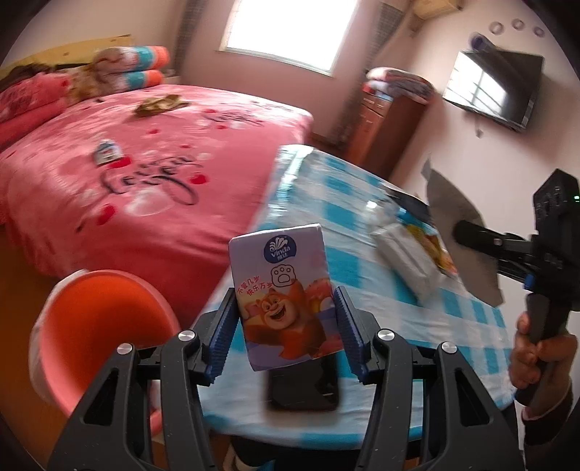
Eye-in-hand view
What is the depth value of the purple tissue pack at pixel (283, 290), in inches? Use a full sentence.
The distance from the camera to the purple tissue pack at pixel (283, 290) is 4.2 in.

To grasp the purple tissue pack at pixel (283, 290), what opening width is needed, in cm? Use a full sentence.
The real-world width of the purple tissue pack at pixel (283, 290) is close to 4.8 cm.

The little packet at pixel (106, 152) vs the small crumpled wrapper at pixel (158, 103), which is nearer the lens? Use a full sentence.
Between the little packet at pixel (106, 152) and the small crumpled wrapper at pixel (158, 103), the one more in the foreground is the little packet.

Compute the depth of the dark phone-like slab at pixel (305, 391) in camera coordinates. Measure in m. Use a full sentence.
The depth of the dark phone-like slab at pixel (305, 391) is 0.145 m.

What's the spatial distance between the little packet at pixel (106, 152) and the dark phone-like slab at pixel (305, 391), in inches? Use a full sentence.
The direct distance between the little packet at pixel (106, 152) and the dark phone-like slab at pixel (305, 391) works out to 29.6 in.

